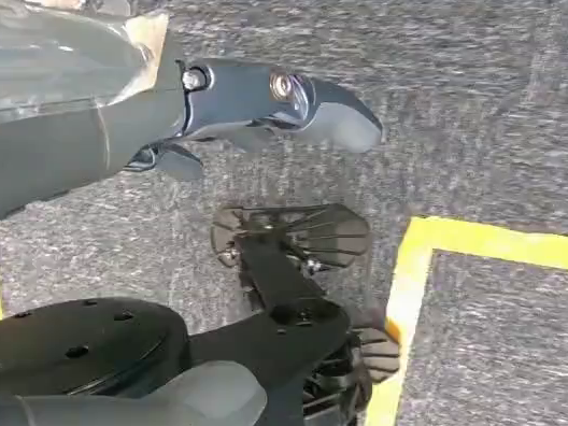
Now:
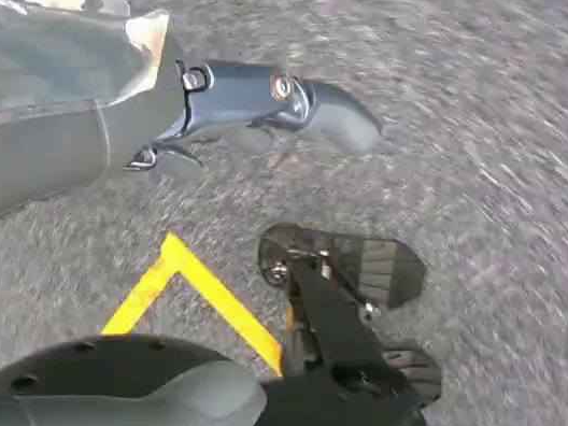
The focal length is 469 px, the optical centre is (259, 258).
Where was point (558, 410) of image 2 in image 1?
[501, 333]
